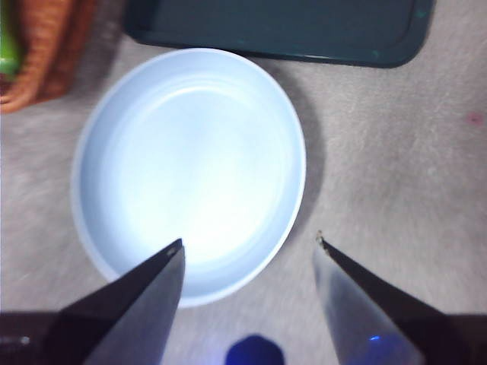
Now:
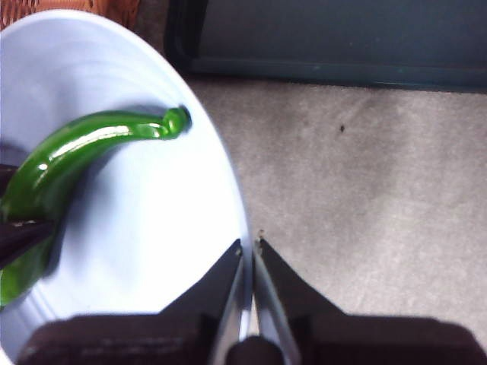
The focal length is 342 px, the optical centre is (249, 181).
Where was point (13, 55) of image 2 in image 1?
out of view
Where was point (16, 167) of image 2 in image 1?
out of view
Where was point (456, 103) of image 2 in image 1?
[331, 71]
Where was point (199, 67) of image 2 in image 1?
[151, 37]
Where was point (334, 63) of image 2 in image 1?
[254, 40]
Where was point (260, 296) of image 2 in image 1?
on the gripper
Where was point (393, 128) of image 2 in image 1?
[292, 87]
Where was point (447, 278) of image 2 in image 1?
[322, 189]
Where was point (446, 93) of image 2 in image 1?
[326, 65]
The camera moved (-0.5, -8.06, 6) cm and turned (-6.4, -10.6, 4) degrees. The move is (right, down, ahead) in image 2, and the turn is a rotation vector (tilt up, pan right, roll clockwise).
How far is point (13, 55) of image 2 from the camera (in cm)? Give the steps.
Same point in image 1: out of view, so can't triangulate
Estimated depth ≈ 15.9 cm
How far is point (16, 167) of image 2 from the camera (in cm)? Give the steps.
Same point in image 1: out of view, so can't triangulate
Estimated depth ≈ 18.8 cm
